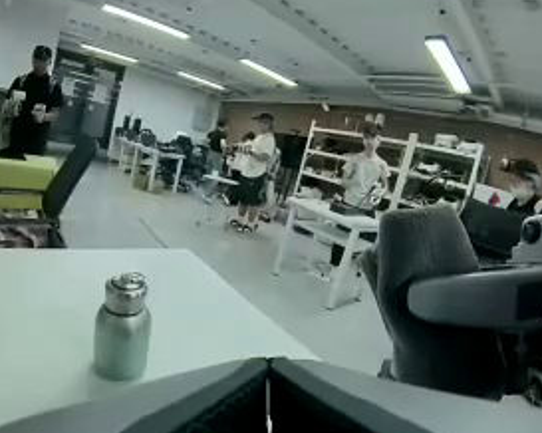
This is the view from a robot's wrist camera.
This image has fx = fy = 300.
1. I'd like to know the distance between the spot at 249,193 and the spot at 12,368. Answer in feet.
12.4
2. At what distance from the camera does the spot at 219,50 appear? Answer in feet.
15.0
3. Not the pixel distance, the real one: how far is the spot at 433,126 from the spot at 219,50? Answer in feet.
11.9
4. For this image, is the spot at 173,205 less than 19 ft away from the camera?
yes
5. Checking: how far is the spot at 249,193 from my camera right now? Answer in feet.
13.2
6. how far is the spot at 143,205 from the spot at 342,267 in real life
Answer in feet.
10.0
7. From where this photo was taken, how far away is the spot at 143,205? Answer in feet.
13.6
